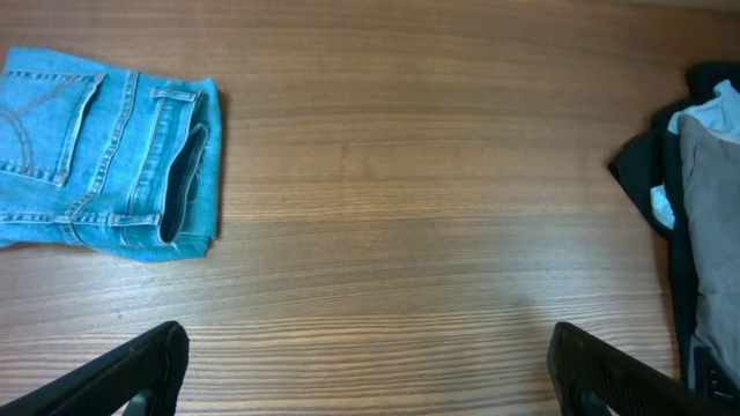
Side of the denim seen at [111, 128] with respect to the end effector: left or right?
left
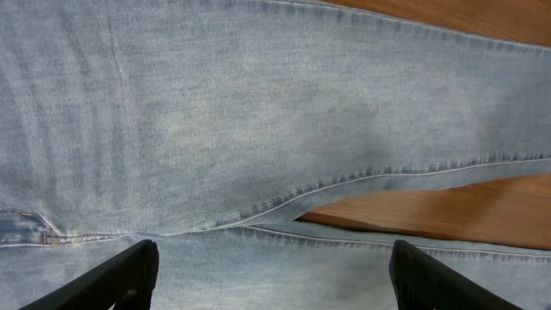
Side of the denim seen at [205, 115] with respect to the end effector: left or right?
left
